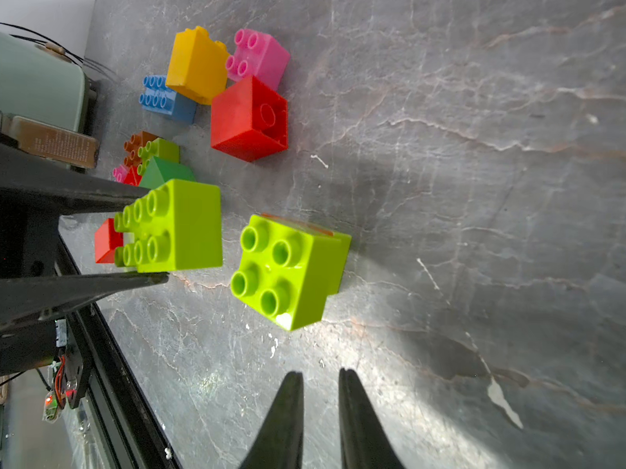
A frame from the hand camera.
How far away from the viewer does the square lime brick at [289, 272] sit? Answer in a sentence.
I'd estimate 0.090 metres.
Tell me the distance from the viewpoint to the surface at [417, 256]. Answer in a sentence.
I'd say 0.121 metres.
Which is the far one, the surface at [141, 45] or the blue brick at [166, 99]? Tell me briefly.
The surface at [141, 45].
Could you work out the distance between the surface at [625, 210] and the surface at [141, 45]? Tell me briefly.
Looks like 0.448 metres.
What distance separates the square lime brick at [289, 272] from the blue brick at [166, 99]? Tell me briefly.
Straight line: 0.215 metres.
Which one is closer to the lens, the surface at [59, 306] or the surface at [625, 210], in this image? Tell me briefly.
The surface at [625, 210], it seems.
